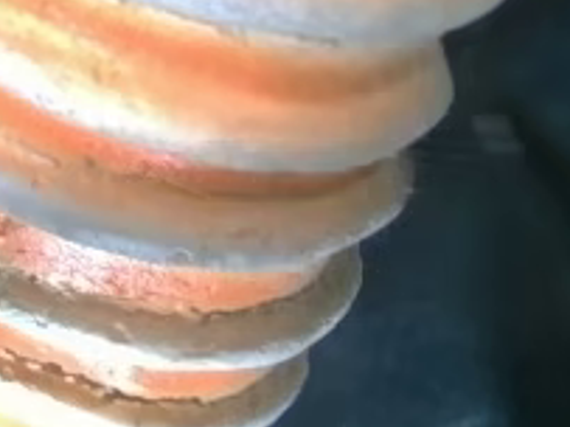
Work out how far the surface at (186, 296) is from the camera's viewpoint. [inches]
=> About 3.8in.
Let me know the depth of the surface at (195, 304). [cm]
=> About 9.7cm.
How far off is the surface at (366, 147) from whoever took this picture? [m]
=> About 0.085m.
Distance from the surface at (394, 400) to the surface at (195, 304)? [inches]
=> About 3.3in.
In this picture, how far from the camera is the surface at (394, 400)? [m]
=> About 0.174m.
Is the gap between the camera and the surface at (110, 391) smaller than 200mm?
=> Yes.
